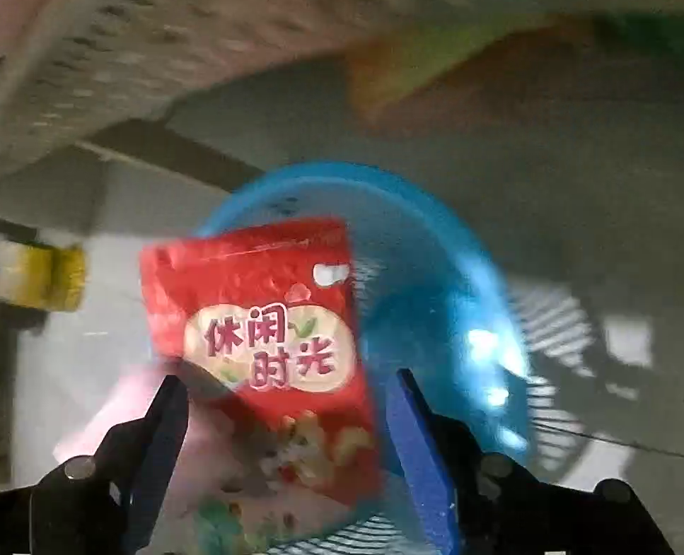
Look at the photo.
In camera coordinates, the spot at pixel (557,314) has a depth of 298 millimeters.
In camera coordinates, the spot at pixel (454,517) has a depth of 69 millimeters.
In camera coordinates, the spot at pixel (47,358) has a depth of 917 millimeters.
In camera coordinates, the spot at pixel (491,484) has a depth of 74 millimeters.
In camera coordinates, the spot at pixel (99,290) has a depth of 757 millimeters.
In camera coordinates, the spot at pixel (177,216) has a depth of 618 millimeters.
